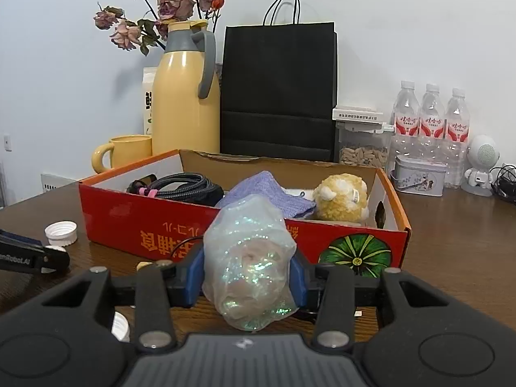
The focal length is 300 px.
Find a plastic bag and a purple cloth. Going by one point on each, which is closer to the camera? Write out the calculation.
Plastic bag: at (250, 248), depth ≈ 12.1 cm
Purple cloth: at (261, 183), depth ≈ 33.6 cm
Compare the depths: 12.1 < 33.6
Closer: plastic bag
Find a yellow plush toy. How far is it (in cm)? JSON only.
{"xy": [341, 196], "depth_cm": 28.5}
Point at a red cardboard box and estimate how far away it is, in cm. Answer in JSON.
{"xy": [142, 226], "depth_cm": 27.9}
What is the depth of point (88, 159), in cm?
102.8
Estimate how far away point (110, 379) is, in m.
0.041
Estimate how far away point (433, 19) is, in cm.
53.9
